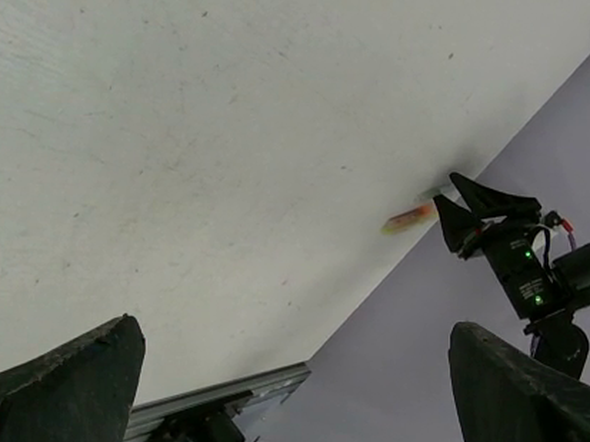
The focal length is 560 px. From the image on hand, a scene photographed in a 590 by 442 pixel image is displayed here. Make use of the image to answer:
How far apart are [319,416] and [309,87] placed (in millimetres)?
773

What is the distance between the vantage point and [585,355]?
643mm

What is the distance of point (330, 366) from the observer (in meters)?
1.022

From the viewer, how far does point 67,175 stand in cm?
31.3

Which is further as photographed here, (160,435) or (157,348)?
(160,435)

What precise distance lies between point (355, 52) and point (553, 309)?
1.433 ft

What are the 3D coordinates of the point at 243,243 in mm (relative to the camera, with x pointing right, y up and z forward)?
(-46, -21, 510)

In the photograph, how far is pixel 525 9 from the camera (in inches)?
22.01

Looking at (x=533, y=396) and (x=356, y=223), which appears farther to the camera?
(x=356, y=223)

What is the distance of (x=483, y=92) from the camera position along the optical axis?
643 mm

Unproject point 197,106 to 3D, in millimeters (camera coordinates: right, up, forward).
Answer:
(-58, 68, 345)

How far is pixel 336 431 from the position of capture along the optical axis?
100.9 centimetres

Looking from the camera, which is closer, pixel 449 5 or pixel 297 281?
pixel 449 5

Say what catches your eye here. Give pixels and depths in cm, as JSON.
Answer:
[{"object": "orange pen", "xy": [409, 219], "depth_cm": 76.9}]

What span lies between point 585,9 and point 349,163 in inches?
14.66

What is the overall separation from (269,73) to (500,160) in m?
0.645

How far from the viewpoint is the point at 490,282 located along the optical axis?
903 mm

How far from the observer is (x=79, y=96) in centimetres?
28.3
